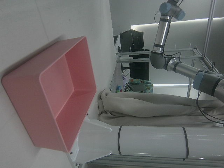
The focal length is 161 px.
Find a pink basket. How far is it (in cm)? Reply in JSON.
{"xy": [20, 105], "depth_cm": 36.7}
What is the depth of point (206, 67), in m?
1.500
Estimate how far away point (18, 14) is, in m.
0.403
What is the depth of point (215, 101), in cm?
102.6
